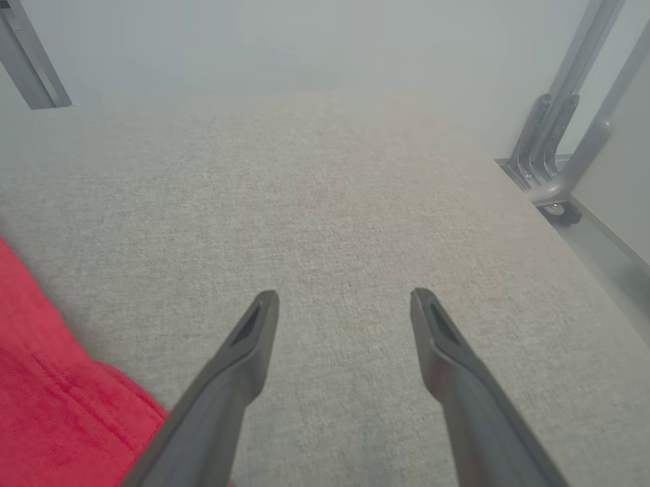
> Of the surface at [352, 219] and the surface at [645, 258], which one is farther from the camera?
A) the surface at [352, 219]
B) the surface at [645, 258]
B
> Camera distance of the surface at [528, 206]?
A) 4.5in
B) 6.6in
C) 14.4in
D) 9.8in
D
> Camera-to-surface at [203, 139] range?
A) 1.5in
B) 2.9in
C) 11.3in
D) 5.8in
C
> Need to know if the surface at [265, 331] is further from the camera than the surface at [191, 364].
A) No
B) Yes
A
> How far into the scene is the surface at [352, 347], counting from the camera?
A) 6.3in
B) 3.1in
C) 1.5in
A
